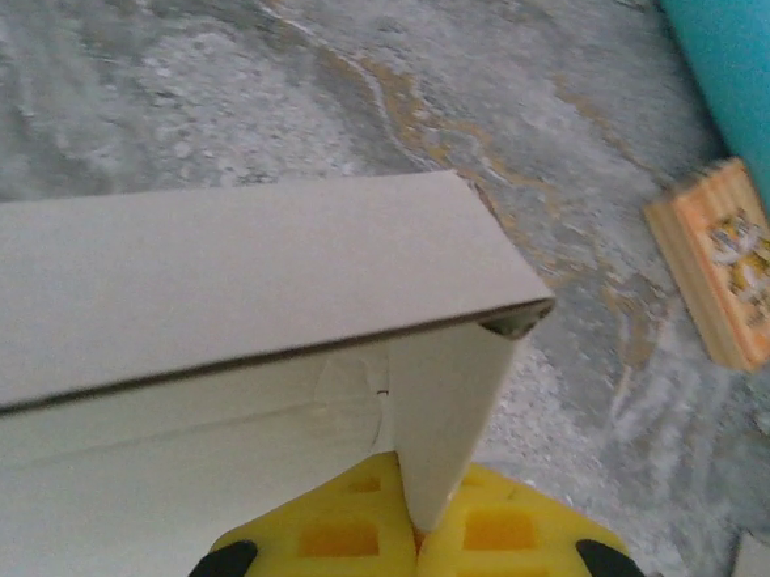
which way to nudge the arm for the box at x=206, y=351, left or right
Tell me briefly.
Left, that's it.

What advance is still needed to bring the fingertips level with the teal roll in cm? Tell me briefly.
Approx. 8.5cm.

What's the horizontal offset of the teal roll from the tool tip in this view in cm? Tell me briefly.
Probably 9.2cm to the right.

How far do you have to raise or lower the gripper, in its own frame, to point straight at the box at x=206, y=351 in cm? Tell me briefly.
Move 5.1cm up.

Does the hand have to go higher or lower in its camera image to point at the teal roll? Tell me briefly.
Move up in the image.

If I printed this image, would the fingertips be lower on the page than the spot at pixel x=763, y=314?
Yes.

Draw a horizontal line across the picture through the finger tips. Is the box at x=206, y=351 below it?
No.

